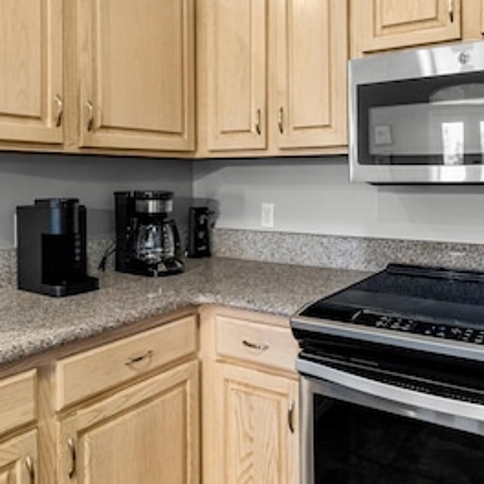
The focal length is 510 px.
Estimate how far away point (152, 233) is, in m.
2.061
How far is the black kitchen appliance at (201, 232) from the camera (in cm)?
245.3
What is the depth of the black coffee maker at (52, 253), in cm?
170.7
